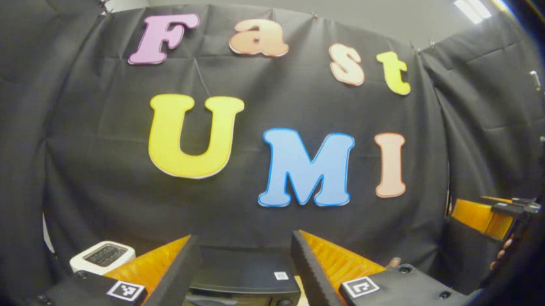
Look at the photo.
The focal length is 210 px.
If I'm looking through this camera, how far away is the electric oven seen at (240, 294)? Around 351 mm.
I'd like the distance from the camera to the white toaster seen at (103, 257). Around 372 mm.
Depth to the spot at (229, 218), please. Around 686 mm.
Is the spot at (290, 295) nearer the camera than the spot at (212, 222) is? Yes.
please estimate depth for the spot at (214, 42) Around 741 mm.
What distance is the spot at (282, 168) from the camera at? Around 734 mm.
